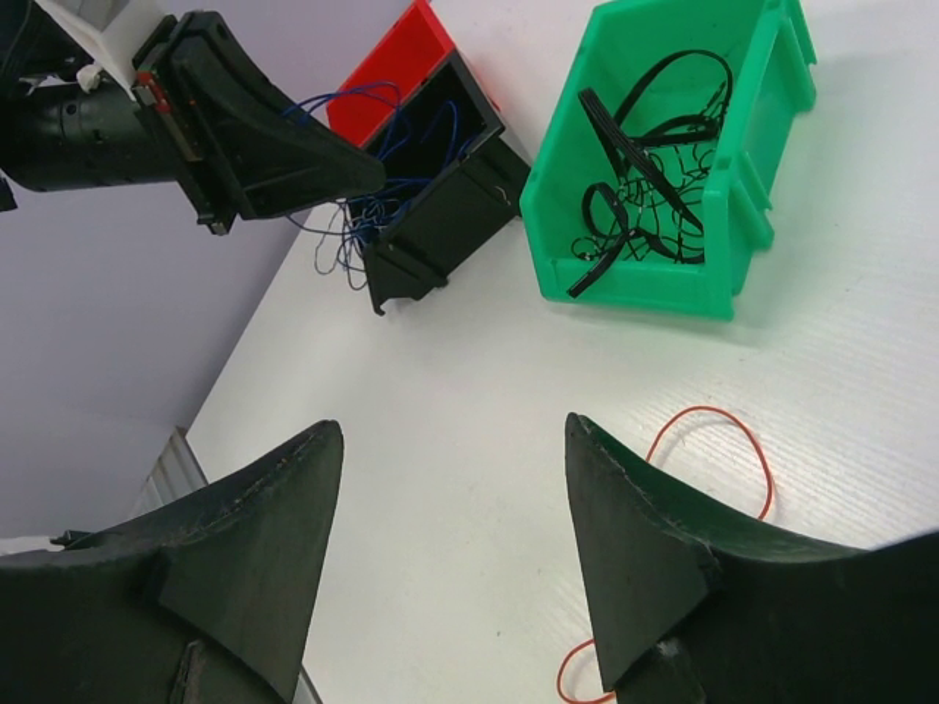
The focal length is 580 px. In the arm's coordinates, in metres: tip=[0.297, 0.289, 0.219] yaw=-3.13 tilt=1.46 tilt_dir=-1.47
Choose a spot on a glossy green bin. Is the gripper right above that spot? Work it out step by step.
Glossy green bin: pixel (760, 35)
Where the gripper would land: (717, 559)
Offset right in the picture ≈ 0.102 m
Offset up in the picture ≈ 0.204 m
Picture right, in the arm's axes = (cos(yaw), sin(yaw)) = (cos(-3.13), sin(-3.13)) = (-1.000, -0.012)
Picture up, in the arm's axes = (-sin(yaw), cos(yaw)) = (0.012, -1.000)
Move = offset right × picture right + offset up × picture up = 0.102 × (-1.000, -0.012) + 0.204 × (0.012, -1.000) = (-0.100, -0.205) m
Target = tip + move = (0.297, 0.289) + (-0.100, -0.205) = (0.197, 0.084) m
Length of the move = √((-0.100)² + (-0.205)²) = 0.228 m
Lined up (within 0.02 m)? 0.228 ≥ 0.02, so no
